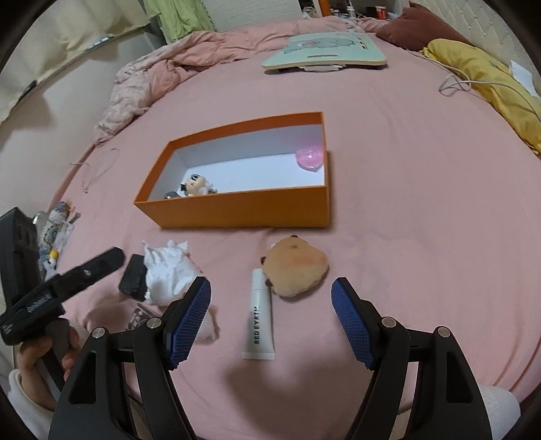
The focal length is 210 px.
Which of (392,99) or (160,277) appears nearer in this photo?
(160,277)

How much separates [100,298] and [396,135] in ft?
1.742

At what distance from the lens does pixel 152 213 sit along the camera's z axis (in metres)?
0.244

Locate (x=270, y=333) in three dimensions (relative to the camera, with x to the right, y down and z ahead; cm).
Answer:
(0.1, 9.2, 16.2)

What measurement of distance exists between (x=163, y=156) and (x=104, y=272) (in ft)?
0.631

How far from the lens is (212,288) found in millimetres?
209

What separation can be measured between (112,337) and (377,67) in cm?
71.4

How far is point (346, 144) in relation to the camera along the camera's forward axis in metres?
0.265

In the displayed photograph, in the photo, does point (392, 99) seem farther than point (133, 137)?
No

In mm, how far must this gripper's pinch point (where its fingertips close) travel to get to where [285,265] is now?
46

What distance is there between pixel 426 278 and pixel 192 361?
0.240 m

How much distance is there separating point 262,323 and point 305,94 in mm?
432

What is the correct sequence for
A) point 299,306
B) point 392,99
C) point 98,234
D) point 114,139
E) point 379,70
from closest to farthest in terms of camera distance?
point 299,306
point 392,99
point 98,234
point 379,70
point 114,139

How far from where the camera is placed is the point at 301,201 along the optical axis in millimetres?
183

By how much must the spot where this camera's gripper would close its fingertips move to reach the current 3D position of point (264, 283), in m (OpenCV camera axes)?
(-0.005, 0.015, 0.054)

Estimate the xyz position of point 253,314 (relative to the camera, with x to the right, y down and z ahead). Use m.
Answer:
(-0.014, 0.076, 0.170)

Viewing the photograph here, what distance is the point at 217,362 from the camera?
0.163 metres

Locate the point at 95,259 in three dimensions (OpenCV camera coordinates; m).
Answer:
(-0.201, 0.038, 0.177)

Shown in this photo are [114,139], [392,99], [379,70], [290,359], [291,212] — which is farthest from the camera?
[114,139]

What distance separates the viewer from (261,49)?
0.749 m

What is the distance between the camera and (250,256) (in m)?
0.217

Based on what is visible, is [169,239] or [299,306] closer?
[299,306]

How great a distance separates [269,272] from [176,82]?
1142 mm

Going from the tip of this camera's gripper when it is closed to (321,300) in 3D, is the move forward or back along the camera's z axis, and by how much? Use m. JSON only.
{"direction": "forward", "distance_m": 0.044}

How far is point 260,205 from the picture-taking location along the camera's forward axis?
197 mm

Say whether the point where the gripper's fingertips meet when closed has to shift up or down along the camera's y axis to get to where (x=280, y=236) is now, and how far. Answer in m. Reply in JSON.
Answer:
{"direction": "up", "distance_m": 0.026}

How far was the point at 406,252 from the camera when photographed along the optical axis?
0.168m
